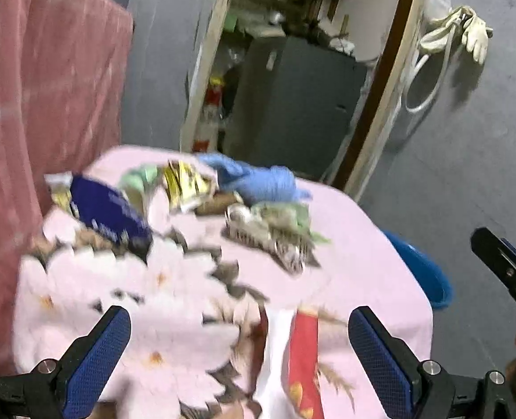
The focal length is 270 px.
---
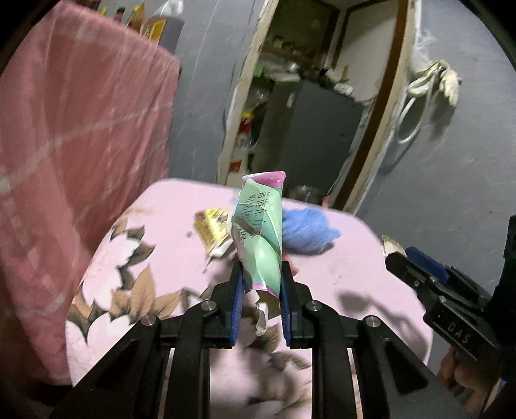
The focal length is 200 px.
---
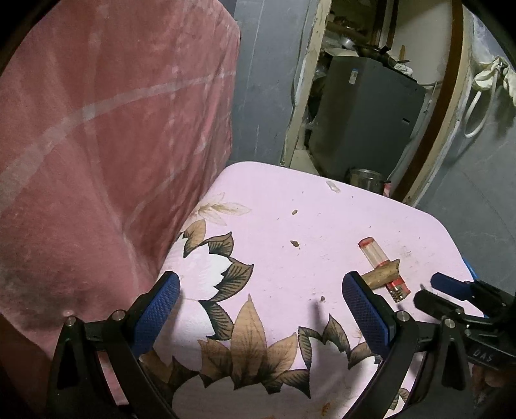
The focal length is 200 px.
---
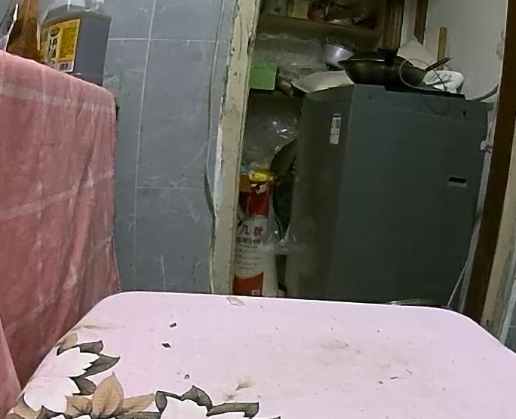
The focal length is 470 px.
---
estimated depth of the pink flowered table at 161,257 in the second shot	188 millimeters
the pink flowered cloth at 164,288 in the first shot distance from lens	191 millimeters
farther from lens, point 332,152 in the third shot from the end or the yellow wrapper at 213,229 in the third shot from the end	point 332,152 in the third shot from the end
